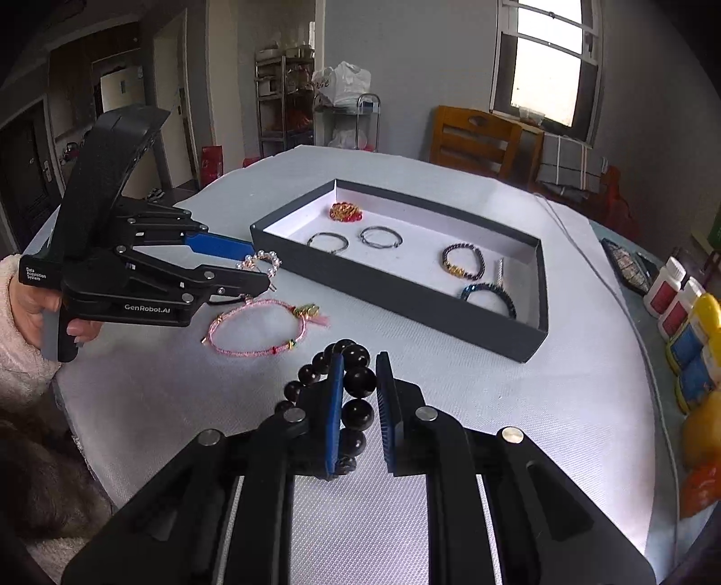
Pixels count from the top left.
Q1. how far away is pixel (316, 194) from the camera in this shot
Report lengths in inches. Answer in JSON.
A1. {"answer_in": 13.9}

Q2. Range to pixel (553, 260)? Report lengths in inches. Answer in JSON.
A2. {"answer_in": 12.7}

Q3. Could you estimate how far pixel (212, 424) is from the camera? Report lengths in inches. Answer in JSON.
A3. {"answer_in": 6.2}

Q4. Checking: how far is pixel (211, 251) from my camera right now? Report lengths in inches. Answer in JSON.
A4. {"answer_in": 7.9}

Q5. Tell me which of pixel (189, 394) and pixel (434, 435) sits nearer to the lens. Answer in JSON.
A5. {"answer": "pixel (434, 435)"}

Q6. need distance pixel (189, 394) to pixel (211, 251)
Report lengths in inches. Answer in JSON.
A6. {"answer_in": 4.5}

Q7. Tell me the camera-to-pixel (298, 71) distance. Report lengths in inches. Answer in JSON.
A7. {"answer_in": 73.8}

